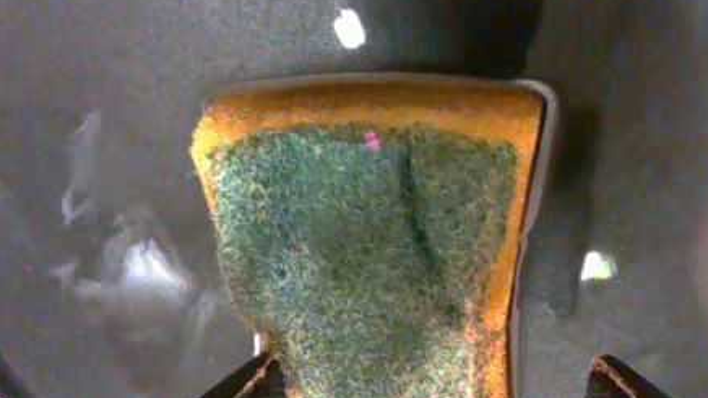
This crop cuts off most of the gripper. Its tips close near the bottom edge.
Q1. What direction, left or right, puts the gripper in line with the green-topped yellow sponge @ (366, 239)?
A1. left

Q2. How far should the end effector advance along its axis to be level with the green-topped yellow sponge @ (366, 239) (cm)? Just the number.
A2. 0.6

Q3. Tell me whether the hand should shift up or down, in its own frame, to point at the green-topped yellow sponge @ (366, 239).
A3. up

